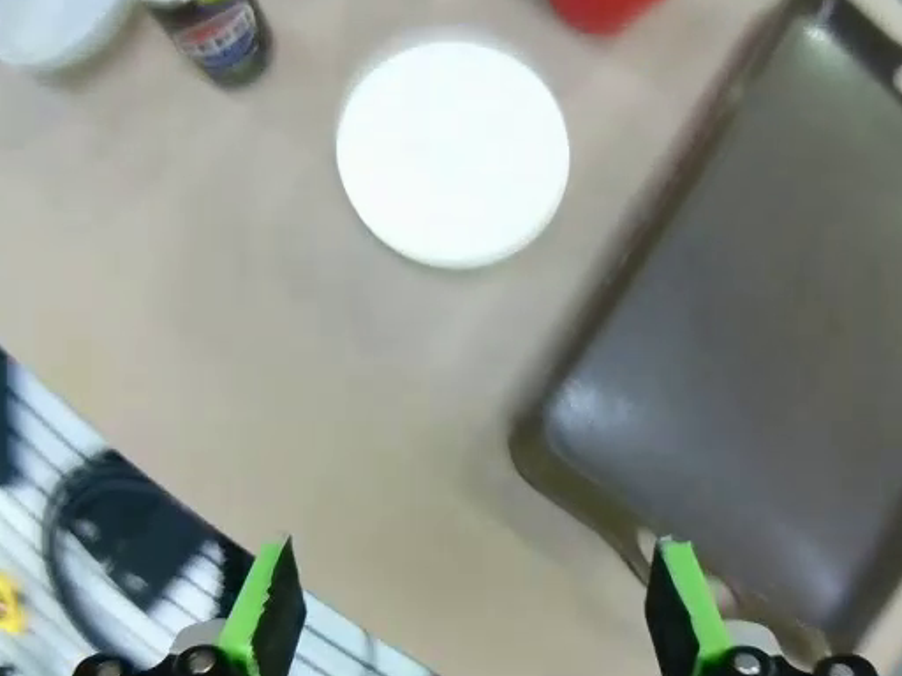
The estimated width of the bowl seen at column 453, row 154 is 11.7 centimeters.
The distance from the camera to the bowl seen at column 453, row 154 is 30.4 centimeters.
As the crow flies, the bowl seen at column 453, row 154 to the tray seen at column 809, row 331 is 24.0 centimeters.
